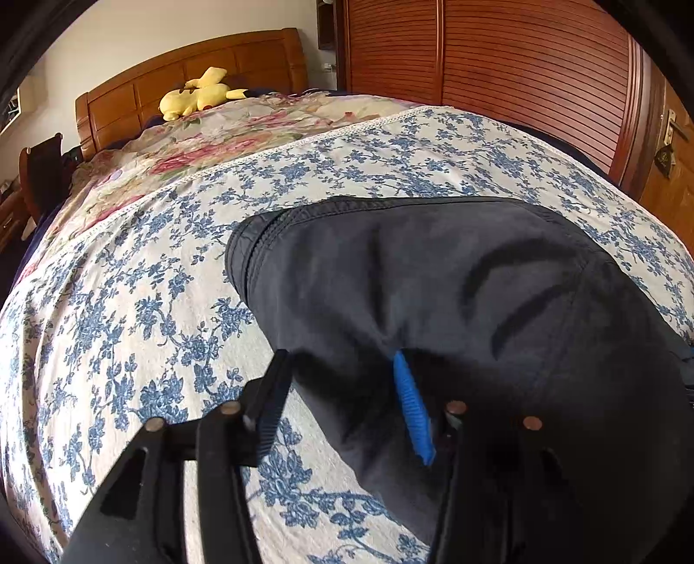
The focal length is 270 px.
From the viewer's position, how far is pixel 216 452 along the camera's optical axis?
5.6 centimetres

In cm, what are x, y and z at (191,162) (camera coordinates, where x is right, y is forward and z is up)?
(-39.2, 54.4, 32.1)

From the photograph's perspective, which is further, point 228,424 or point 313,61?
point 313,61

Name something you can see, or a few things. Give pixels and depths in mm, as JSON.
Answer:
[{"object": "bedspread", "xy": [129, 326], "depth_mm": 193}, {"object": "folded garment", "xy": [456, 303], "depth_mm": 110}]

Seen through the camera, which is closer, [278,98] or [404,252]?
[404,252]

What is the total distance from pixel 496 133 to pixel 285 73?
142.5 centimetres

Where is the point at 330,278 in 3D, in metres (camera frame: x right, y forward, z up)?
(-0.006, 0.125, 0.005)

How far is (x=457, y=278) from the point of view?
113 mm

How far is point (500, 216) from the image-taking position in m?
0.131

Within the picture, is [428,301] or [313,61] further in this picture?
[313,61]

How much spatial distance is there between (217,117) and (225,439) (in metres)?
1.302

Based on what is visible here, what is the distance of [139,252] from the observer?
27.5 cm

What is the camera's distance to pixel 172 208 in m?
0.345

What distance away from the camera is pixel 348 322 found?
12.0 centimetres

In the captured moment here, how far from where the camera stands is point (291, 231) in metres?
0.140

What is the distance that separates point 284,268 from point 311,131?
0.577m

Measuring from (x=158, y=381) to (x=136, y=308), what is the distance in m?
0.099

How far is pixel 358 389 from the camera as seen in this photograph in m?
0.113
